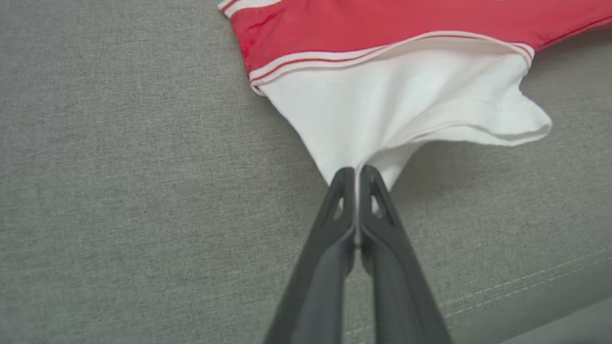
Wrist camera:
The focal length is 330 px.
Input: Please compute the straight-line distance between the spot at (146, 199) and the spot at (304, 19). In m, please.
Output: around 0.147 metres
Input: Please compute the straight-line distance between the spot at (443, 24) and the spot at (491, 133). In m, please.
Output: around 0.123 metres
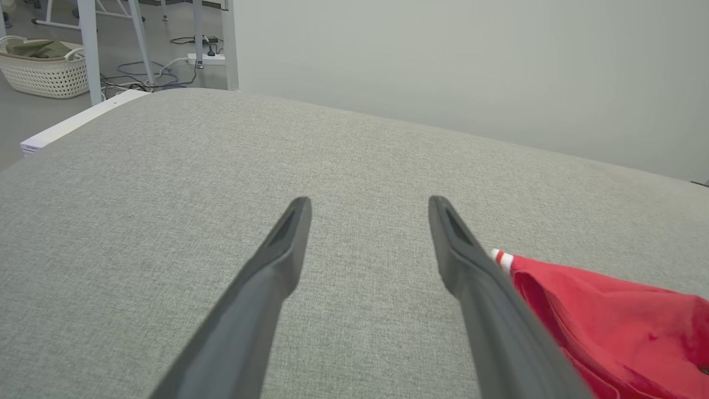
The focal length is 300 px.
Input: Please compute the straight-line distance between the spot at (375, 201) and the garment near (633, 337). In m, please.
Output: around 0.215 metres
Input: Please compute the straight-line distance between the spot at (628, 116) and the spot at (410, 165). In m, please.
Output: around 0.603 metres
